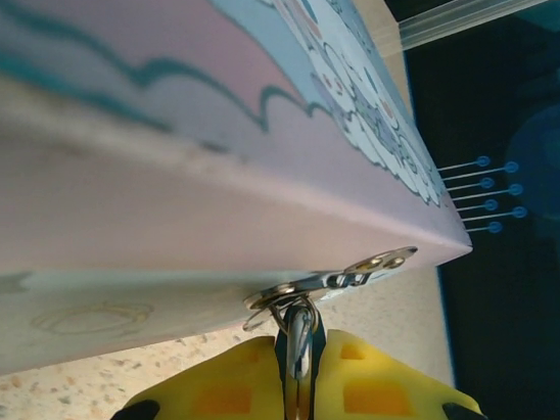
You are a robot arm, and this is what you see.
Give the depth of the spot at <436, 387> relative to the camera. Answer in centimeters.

It's roughly 6.6 centimeters from the lens.

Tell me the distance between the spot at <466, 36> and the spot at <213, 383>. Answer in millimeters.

The distance is about 759 millimeters.

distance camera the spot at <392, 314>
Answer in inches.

The spot at <392, 314> sits about 15.4 inches away.

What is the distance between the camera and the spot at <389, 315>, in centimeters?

It's 38.1 centimeters away.

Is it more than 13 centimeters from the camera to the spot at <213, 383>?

No

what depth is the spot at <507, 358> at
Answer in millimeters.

Approximately 607 millimeters.

